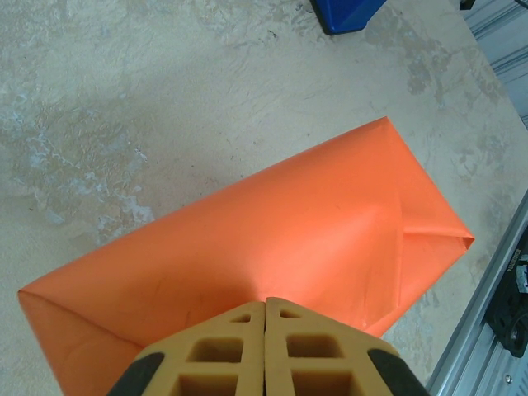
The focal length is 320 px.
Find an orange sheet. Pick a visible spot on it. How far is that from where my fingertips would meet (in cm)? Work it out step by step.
Where the fingertips would meet: at (263, 313), depth ≈ 9.4 cm
Orange sheet: at (343, 231), depth ≈ 10.8 cm
Ahead = object depth - fingertip depth = 10.8 - 9.4 = 1.4 cm
Right of the fingertips ≈ 2.7 cm
Down from the fingertips ≈ -2.2 cm
Distance = sqrt(ahead^2 + right^2 + down^2) = sqrt(1.4^2 + 2.7^2 + (-2.2)^2) = 3.8 cm
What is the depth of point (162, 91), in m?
0.254
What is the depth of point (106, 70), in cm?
23.7
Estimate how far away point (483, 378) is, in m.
0.362
